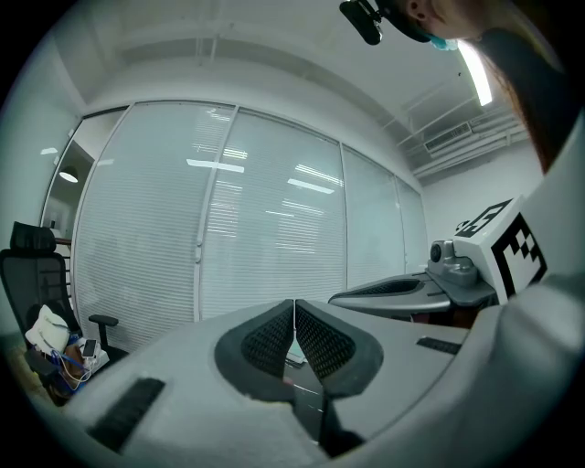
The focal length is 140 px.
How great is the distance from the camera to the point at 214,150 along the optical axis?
0.814 meters

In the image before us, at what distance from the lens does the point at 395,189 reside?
5.335ft

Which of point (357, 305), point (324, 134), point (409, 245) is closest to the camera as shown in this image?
point (357, 305)

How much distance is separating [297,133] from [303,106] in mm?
491

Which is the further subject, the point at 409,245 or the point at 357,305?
the point at 409,245

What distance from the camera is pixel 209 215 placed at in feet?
2.498

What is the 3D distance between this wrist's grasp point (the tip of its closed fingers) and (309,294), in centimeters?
92.1

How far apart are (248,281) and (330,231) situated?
713mm

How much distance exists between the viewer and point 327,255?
1.041m

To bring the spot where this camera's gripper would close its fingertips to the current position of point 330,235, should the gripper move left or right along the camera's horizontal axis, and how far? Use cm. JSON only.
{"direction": "right", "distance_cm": 29.4}

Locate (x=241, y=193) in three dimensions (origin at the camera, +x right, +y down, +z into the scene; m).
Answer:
(-0.333, -0.265, 0.857)

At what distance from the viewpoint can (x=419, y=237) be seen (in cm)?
175.4

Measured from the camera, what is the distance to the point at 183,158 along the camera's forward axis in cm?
72.2

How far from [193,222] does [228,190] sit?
11.61 inches

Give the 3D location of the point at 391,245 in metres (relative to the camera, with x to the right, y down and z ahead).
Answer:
(1.147, 0.138, 1.395)

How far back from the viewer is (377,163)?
151.6 centimetres

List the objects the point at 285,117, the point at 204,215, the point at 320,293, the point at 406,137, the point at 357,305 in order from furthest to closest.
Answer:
the point at 406,137, the point at 285,117, the point at 320,293, the point at 204,215, the point at 357,305

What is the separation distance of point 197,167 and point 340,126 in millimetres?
1595

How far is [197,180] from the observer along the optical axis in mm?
753

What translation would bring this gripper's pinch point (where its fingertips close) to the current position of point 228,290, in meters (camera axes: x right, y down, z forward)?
(-0.391, 0.284, 0.633)

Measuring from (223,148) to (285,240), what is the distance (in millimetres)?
806

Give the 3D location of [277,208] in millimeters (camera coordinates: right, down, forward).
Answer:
(-104, -171, 937)

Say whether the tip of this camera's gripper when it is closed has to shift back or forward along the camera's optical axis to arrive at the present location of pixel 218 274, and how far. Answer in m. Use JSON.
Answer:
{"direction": "forward", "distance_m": 0.627}

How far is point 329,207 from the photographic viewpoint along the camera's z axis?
111.2 centimetres

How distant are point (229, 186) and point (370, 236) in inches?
51.28

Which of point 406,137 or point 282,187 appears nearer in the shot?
point 282,187

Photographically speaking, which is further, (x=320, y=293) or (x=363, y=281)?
(x=363, y=281)
